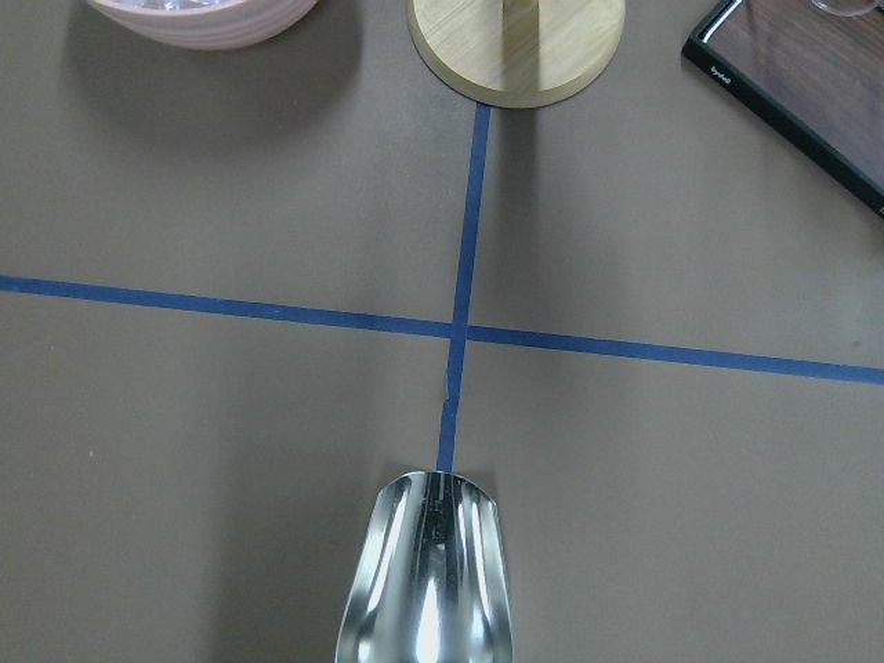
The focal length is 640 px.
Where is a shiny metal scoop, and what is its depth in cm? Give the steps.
Pixel: (428, 601)
Edges: (358, 567), (503, 567)
Apparent span = 503 - 358 = 145 px
Actual span ≈ 8.5 cm
Distance = focal length × actual span / apparent span = 640 × 8.5 / 145 = 37.5 cm
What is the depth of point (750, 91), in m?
0.429
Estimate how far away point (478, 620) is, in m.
0.364
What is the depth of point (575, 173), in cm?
43.1
